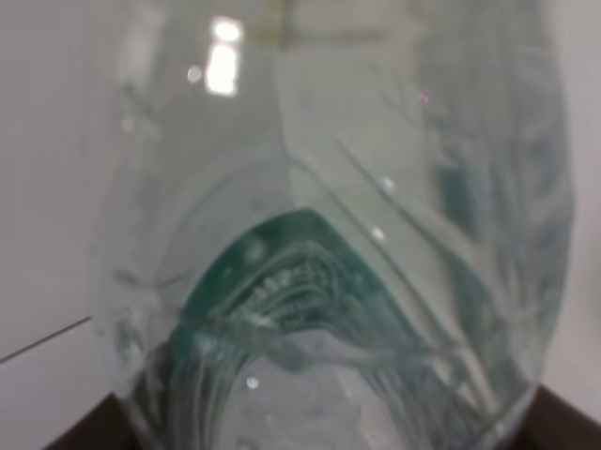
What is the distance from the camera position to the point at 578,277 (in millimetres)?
295

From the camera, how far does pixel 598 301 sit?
29.3 cm

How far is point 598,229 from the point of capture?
268 millimetres

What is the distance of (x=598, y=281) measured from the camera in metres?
0.284

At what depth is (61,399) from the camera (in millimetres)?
342

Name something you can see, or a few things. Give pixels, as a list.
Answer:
- drink [319, 282]

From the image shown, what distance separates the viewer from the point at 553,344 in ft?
1.136

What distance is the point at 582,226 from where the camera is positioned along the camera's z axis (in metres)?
0.280
